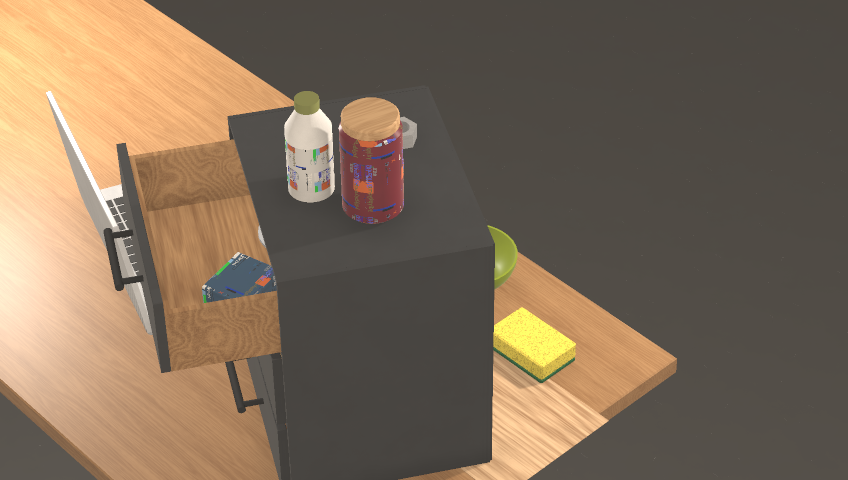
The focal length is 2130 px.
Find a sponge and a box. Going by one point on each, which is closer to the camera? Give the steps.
Sponge: at (533, 345), depth ≈ 287.1 cm
Box: at (239, 279), depth ≈ 260.7 cm
Compare the depths: 260.7 < 287.1
Closer to the camera: box
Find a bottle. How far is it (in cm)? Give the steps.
Location: (309, 150)
Opposite edges: (286, 147), (332, 145)
Size in the image = √((332 − 286)² + (147 − 145)²) = 46 px
Real size ≈ 5.5 cm
Distance from the camera = focal length × real size / size in the image = 2130 × 5.5 / 46 = 254.7 cm
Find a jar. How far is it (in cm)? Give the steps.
Location: (371, 160)
Opposite edges: (370, 97), (372, 223)
Size in the image = √((372 − 370)² + (223 − 97)²) = 126 px
Real size ≈ 15.2 cm
Distance from the camera = focal length × real size / size in the image = 2130 × 15.2 / 126 = 257.0 cm
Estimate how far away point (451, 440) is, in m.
2.71
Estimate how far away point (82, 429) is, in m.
2.81
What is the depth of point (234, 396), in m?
2.75
